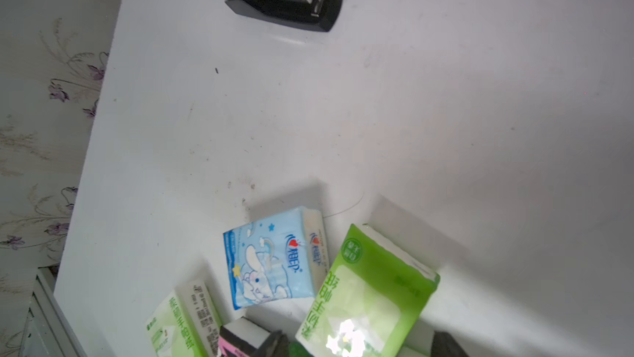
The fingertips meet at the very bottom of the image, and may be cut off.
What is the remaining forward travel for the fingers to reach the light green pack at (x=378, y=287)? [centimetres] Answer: 3.0 centimetres in the pointing direction.
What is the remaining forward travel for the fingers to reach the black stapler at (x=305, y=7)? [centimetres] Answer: 14.2 centimetres in the pointing direction.
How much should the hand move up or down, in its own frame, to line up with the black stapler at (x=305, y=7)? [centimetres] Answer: Move 12.5 centimetres up.
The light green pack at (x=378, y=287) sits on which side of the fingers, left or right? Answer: Right, no doubt.
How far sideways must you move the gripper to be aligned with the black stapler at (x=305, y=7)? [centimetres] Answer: About 3.4 centimetres left, I think.
